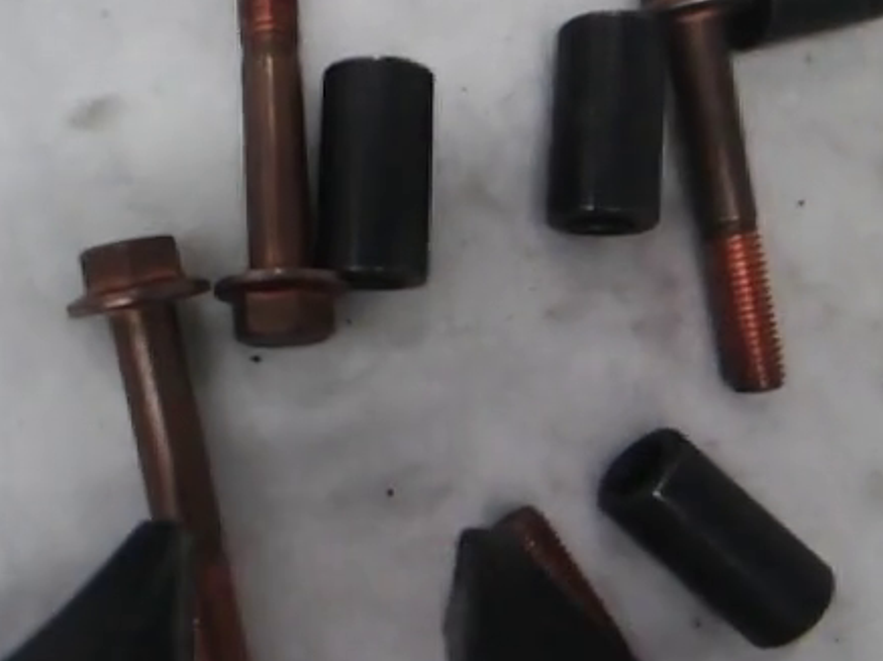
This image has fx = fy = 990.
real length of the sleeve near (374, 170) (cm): 3.6
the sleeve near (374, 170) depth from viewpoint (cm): 15.4
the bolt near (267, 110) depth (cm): 15.7
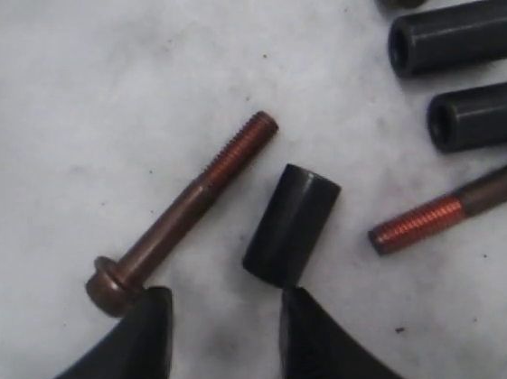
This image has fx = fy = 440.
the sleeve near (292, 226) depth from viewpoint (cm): 12.6
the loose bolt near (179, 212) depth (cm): 13.2
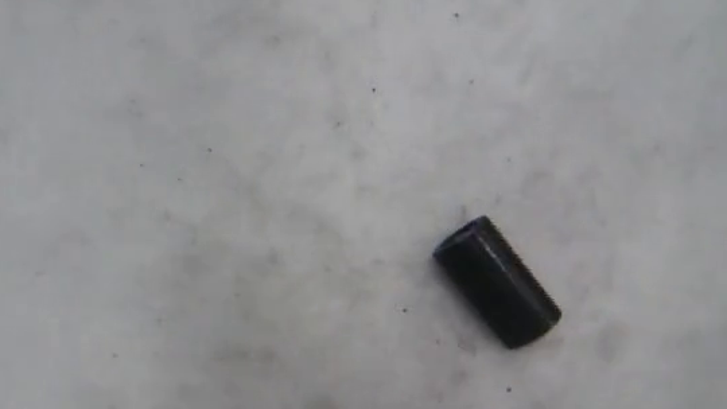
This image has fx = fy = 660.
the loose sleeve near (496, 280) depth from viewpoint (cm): 17.5
